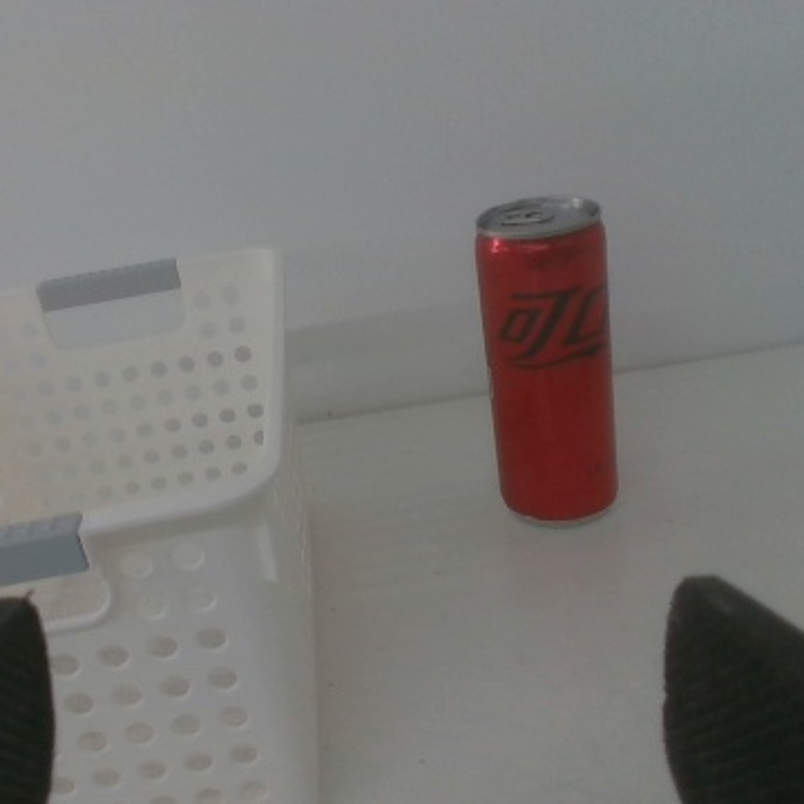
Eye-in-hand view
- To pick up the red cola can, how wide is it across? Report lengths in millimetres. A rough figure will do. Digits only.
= 55
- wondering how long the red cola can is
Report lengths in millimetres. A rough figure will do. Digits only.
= 157
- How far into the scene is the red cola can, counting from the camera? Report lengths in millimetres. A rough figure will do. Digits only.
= 434
